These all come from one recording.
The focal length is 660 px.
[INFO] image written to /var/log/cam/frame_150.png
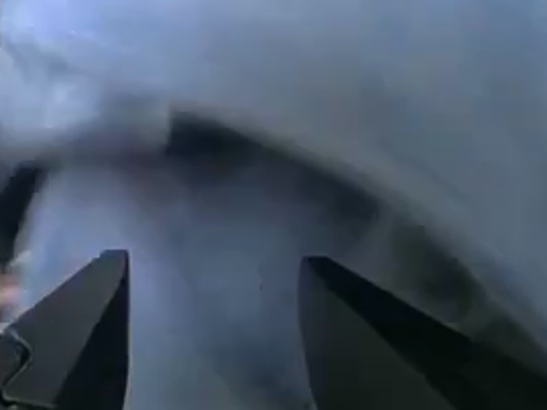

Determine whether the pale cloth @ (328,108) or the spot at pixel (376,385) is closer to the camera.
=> spot at pixel (376,385)
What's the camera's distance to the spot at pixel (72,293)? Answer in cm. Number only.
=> 8.4
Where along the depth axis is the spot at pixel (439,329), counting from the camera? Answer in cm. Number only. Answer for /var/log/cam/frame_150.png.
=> 8.2
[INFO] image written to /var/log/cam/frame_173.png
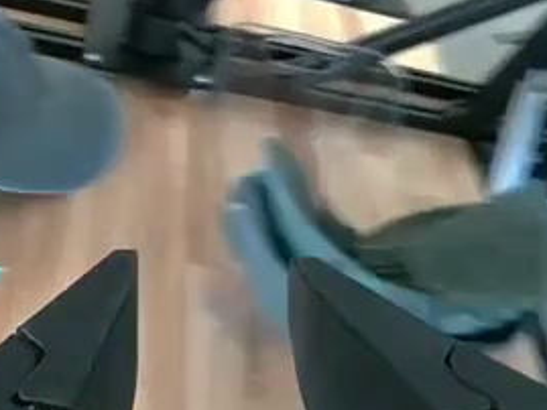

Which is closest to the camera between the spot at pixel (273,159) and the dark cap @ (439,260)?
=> spot at pixel (273,159)
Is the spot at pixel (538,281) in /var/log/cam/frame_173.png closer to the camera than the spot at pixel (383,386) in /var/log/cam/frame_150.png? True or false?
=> false
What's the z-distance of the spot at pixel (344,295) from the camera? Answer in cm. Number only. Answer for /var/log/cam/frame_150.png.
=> 9.1
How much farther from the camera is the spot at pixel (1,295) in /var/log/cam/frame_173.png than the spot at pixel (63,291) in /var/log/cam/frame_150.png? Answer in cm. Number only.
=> 37.4
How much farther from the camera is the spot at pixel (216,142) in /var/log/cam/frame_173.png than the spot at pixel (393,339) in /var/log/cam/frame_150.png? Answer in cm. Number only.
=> 54.4
